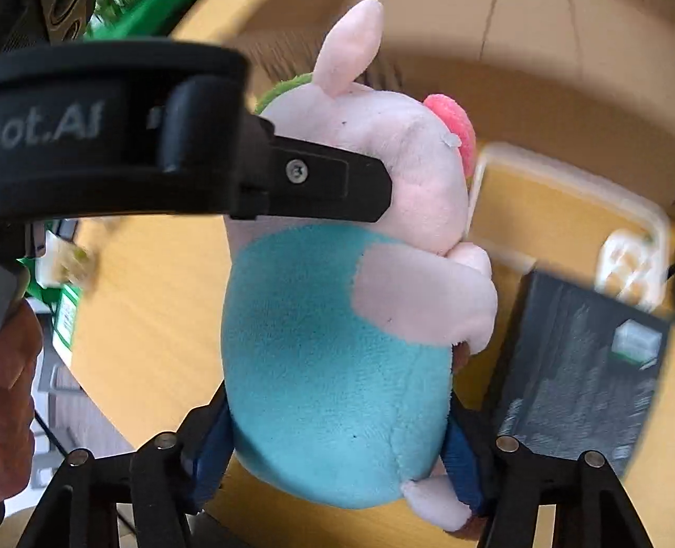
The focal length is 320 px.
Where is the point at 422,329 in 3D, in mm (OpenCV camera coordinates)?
(23, 15, 86)

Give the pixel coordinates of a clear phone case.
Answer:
(565, 203)

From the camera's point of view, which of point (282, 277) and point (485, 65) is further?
point (485, 65)

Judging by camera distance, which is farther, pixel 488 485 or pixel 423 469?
pixel 423 469

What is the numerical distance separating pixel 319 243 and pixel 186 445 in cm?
6.8

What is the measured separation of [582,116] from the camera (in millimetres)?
132

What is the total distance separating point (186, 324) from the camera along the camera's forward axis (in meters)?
0.260

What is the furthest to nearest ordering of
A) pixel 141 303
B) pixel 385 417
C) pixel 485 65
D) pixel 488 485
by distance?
pixel 141 303, pixel 485 65, pixel 385 417, pixel 488 485

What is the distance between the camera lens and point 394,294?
3.42 inches

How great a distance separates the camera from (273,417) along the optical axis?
0.289 feet

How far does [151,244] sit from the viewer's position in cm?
30.3

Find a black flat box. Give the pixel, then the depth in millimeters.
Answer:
(580, 376), 117 millimeters

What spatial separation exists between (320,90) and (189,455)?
4.50 inches

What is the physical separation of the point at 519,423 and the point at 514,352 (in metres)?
0.036

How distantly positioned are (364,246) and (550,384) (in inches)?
4.55

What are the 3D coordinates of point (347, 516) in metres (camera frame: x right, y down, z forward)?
(0.007, 0.168, 0.177)

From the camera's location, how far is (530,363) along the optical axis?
0.420 ft

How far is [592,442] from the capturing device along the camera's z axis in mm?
105

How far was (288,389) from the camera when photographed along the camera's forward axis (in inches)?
3.44
